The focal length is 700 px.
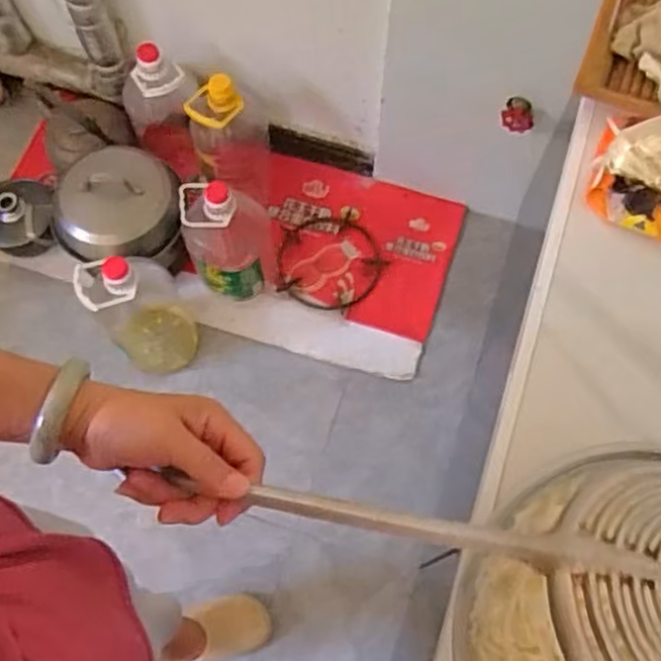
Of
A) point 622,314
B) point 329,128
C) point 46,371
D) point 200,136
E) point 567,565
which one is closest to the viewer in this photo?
point 567,565

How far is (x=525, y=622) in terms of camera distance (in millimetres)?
493

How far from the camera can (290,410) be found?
1.37 meters

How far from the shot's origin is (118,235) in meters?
1.29

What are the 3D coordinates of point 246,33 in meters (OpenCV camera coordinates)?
(-0.159, -0.565, 1.335)

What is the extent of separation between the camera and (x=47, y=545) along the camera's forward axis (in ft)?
1.41

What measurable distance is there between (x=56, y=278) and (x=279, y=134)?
56.5cm

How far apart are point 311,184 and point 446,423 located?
0.59 meters

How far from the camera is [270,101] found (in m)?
1.47

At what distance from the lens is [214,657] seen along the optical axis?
46.29 inches

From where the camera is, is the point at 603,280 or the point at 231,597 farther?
the point at 231,597

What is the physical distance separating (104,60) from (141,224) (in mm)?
411

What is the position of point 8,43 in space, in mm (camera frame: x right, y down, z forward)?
(-687, -613, 1499)

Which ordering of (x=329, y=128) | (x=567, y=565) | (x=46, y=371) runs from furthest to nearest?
(x=329, y=128)
(x=46, y=371)
(x=567, y=565)

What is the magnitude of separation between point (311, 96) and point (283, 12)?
197 millimetres

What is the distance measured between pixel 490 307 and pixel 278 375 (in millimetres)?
441

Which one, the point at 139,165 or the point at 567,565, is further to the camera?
the point at 139,165

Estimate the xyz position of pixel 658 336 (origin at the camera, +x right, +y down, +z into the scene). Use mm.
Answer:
(308, 6, 659)

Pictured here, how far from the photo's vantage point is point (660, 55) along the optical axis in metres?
0.74

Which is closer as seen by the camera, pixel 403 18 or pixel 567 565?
pixel 567 565

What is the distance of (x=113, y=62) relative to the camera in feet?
4.72

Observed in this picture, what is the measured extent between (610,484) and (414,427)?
3.153ft

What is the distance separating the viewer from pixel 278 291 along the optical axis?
4.733 feet
